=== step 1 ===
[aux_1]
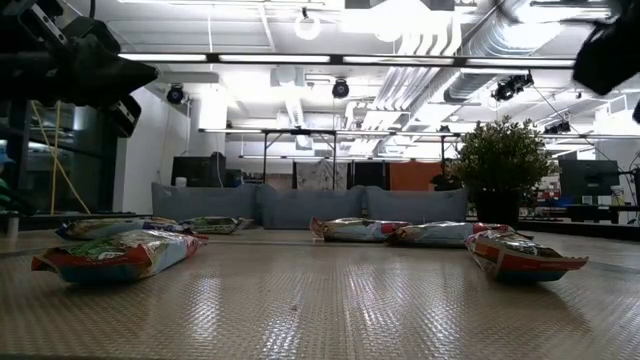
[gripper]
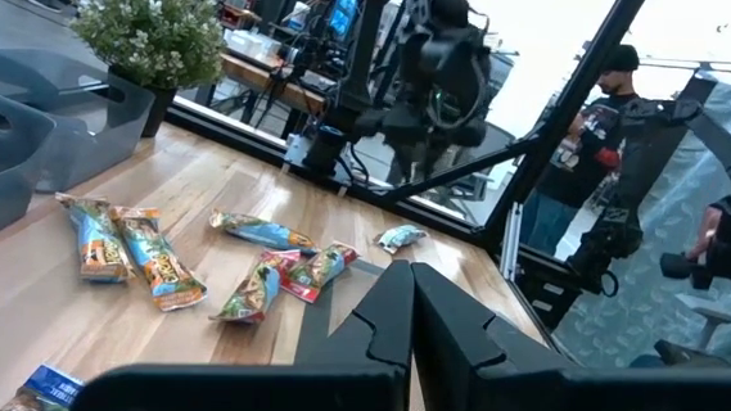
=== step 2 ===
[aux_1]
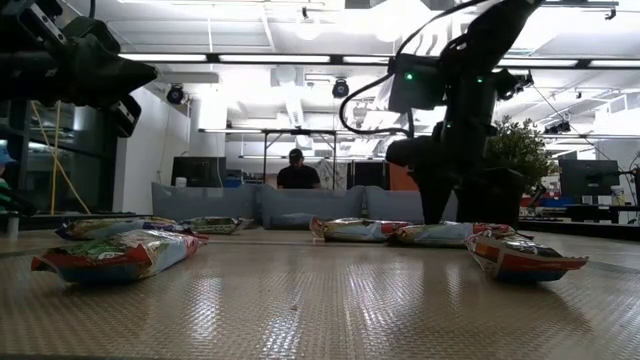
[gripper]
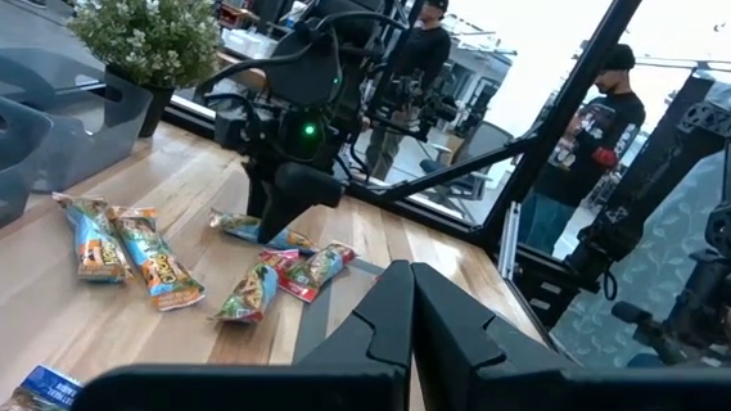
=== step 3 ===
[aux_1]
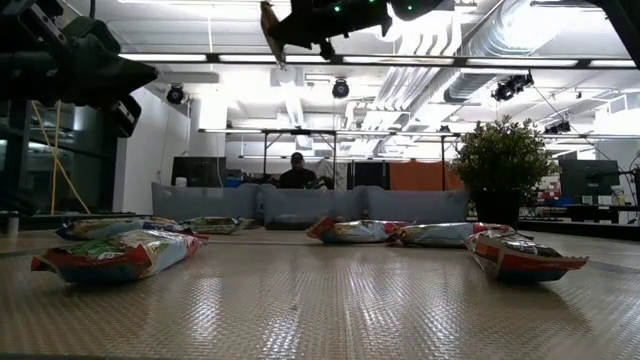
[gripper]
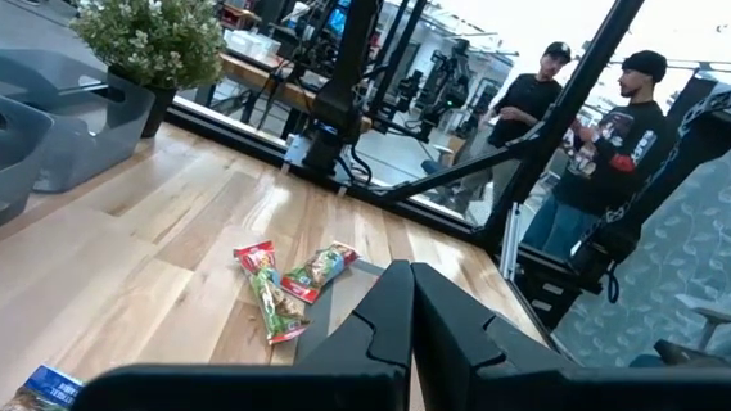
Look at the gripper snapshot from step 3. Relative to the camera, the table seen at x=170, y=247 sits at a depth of 16.1 inches.
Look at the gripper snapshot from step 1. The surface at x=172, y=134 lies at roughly 26.4 inches from the camera.
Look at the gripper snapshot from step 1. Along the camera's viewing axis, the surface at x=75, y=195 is 16.0 inches out.
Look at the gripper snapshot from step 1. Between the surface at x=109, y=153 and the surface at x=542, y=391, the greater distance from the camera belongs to the surface at x=109, y=153.
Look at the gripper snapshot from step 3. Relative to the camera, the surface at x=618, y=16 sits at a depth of 26.0 inches.
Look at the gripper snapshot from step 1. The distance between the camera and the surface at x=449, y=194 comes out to 32.7 inches.
